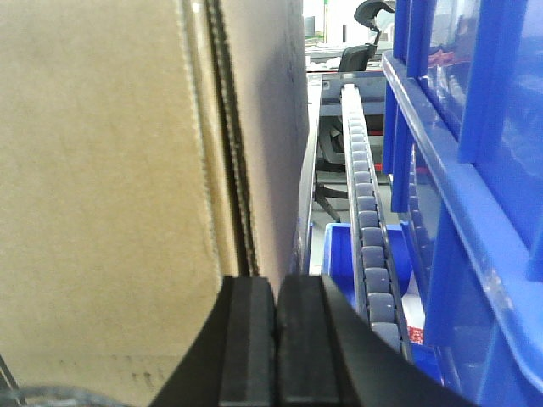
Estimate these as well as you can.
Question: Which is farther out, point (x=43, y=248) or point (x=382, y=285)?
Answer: point (x=382, y=285)

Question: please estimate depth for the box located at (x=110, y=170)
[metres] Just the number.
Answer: 0.150

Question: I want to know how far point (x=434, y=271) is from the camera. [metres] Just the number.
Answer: 0.286

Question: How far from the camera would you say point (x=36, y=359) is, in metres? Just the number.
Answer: 0.192

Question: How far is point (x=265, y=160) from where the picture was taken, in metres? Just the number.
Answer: 0.190

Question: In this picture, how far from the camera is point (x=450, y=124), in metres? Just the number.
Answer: 0.299

